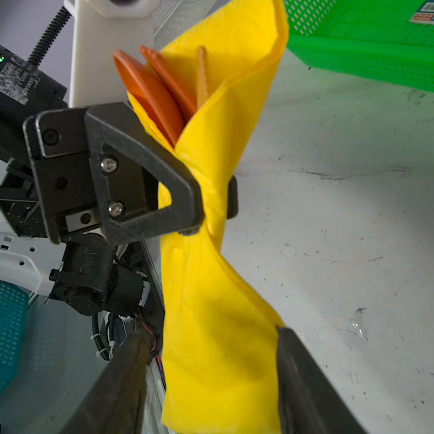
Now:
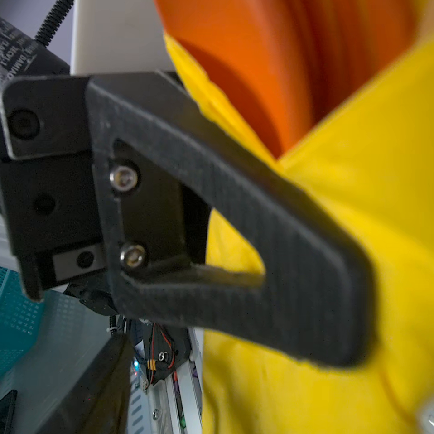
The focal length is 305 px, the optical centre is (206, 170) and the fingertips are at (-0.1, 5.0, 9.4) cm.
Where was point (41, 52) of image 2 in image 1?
[42, 75]
